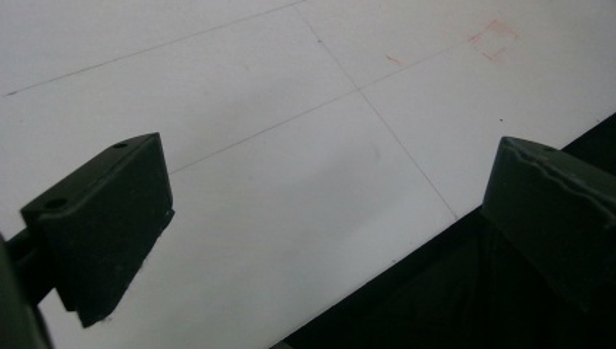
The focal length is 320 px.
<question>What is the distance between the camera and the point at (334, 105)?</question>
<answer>21.3cm</answer>
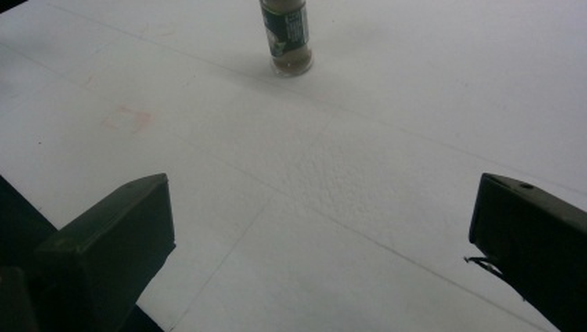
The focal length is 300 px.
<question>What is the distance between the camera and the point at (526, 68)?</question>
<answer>25.3cm</answer>
